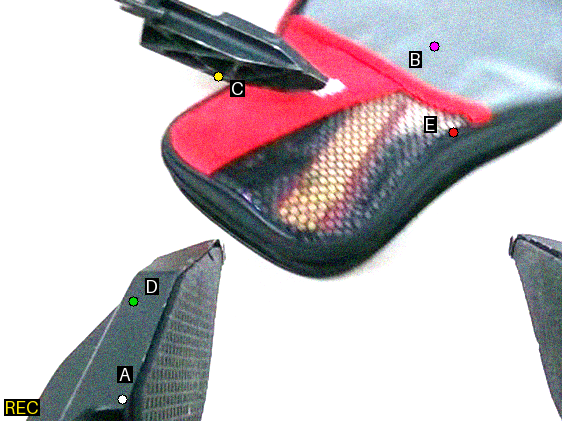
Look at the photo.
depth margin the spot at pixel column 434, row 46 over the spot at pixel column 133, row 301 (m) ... 0.202
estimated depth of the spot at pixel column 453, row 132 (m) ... 0.243
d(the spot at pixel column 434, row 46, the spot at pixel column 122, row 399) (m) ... 0.260
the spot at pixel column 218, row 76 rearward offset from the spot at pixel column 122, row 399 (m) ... 0.187
